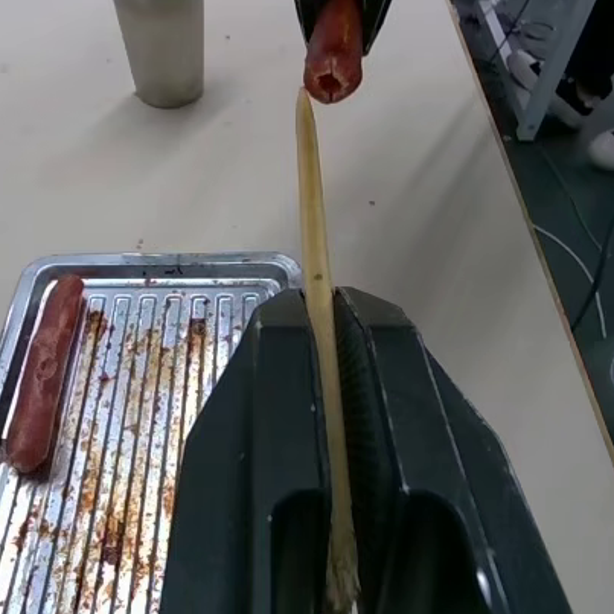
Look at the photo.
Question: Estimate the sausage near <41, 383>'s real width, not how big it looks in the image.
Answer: 18 mm.

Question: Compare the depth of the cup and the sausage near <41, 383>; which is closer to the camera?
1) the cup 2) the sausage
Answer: 2

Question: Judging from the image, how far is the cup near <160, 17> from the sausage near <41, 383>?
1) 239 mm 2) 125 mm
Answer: 1

